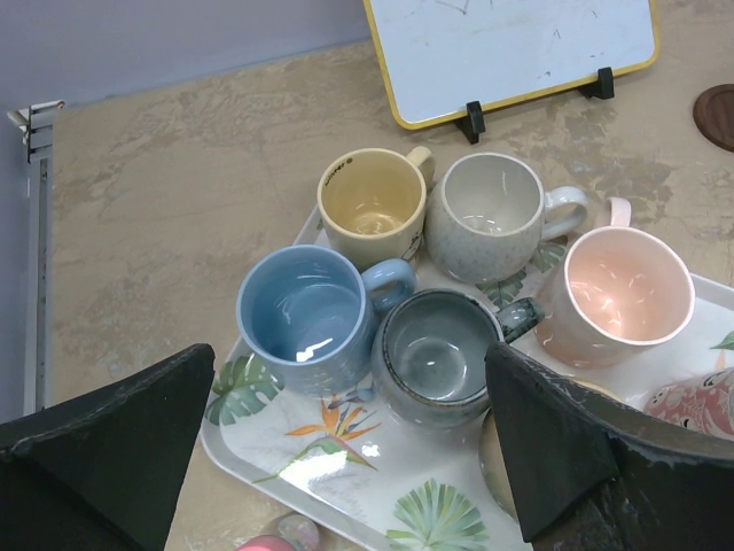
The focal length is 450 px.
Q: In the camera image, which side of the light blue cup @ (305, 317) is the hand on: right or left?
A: right
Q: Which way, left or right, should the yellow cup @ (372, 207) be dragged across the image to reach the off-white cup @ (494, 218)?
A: right
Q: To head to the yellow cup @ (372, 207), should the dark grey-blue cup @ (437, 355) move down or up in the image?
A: up
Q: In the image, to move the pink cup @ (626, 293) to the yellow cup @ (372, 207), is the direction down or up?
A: up
